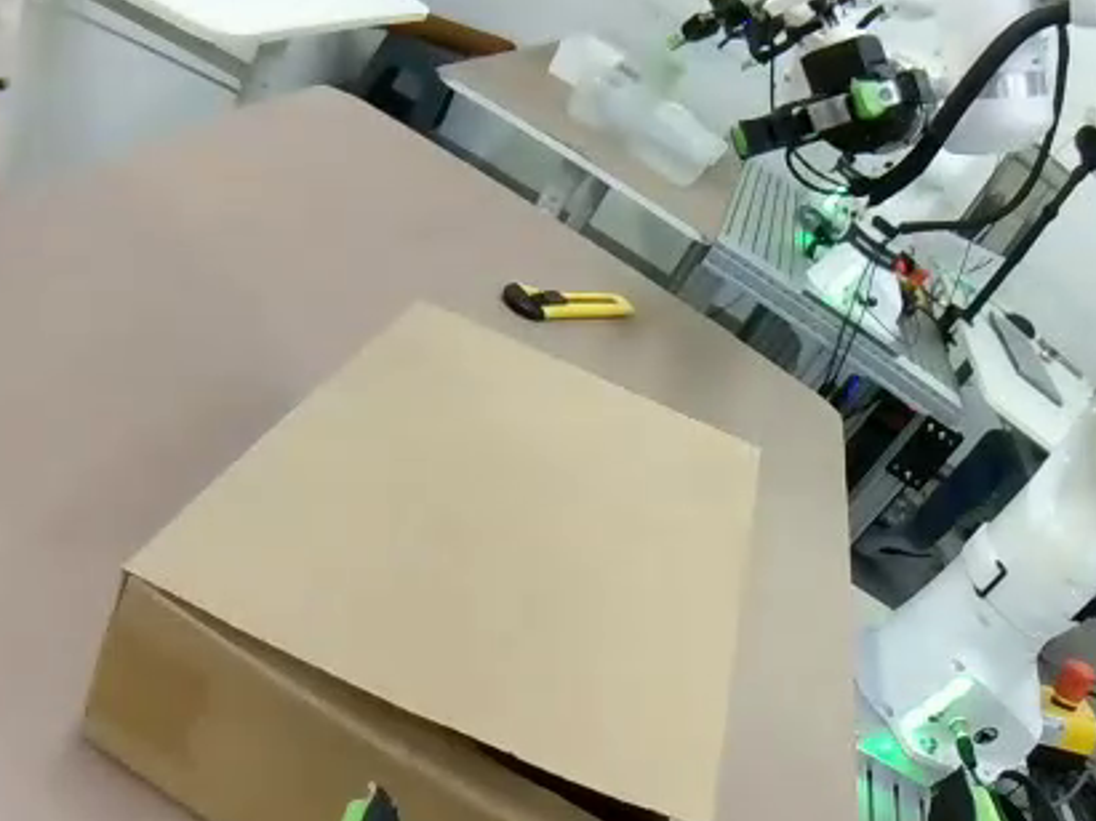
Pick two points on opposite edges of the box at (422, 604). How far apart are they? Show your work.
Physical span ~ 19.5 cm
Edges: (211, 486), (718, 770)
Span in pixels = sqrt((718 - 211)**2 + (770 - 486)**2) = 581 px
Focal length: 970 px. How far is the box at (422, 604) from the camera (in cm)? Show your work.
Depth = focal length * physical span / span in pixels = 970 * 19.5 / 581 = 32.6 cm
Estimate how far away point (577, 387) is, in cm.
48.0
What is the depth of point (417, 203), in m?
0.845
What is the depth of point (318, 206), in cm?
74.9
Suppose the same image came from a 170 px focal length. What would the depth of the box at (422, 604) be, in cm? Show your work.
Depth = focal length * physical span / span in pixels = 170 * 19.5 / 581 = 5.7 cm
